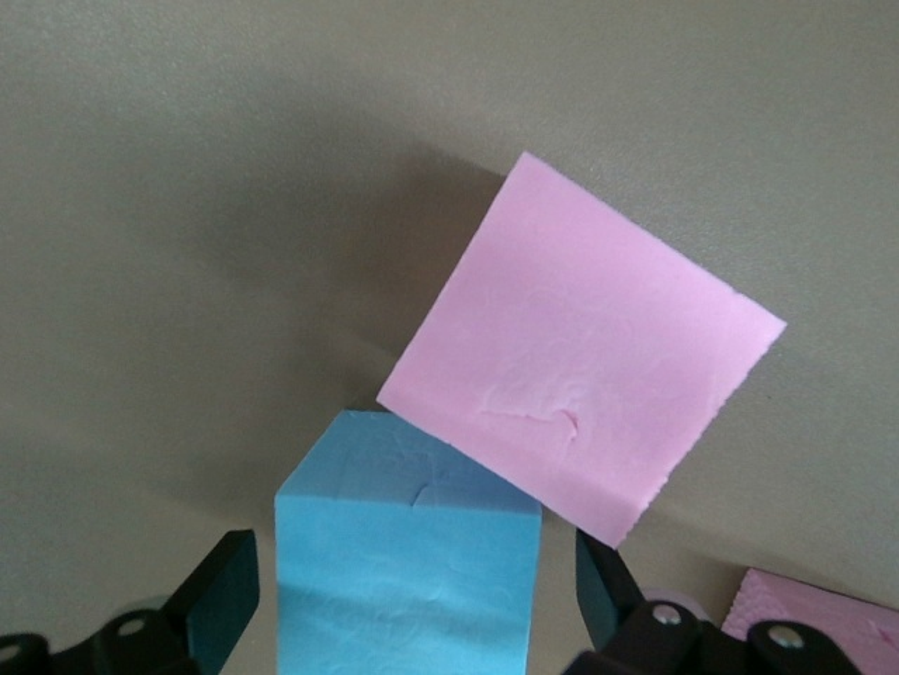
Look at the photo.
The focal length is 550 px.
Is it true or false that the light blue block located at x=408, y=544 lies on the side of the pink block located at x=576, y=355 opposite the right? true
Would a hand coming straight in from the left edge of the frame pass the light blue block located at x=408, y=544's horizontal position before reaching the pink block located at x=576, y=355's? yes
